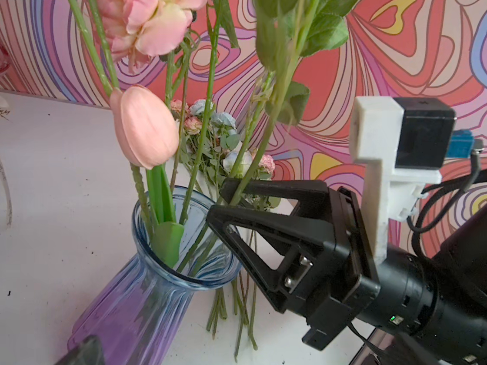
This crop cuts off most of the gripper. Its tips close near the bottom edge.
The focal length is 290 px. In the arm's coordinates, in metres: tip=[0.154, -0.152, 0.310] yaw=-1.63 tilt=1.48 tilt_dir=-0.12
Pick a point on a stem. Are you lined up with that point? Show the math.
Stem: pixel (99, 21)
Going straight down, the gripper lands: below the image
Error right in the image: about -0.109 m
Error up in the image: about 0.135 m
Image right, in the arm's axes = (cos(yaw), sin(yaw)) = (cos(-1.63), sin(-1.63)) = (-0.059, -0.998)
Image up, in the arm's axes = (-sin(yaw), cos(yaw)) = (0.998, -0.059)
Move = error right * image right + error up * image up = -0.109 * (-0.059, -0.998) + 0.135 * (0.998, -0.059) = (0.141, 0.101) m
New position = tip + move = (0.154, -0.152) + (0.141, 0.101) = (0.295, -0.051) m
Distance to move = sqrt(0.141^2 + 0.101^2) = 0.173 m
Lined up (within 0.02 m)? 0.173 >= 0.02, so no
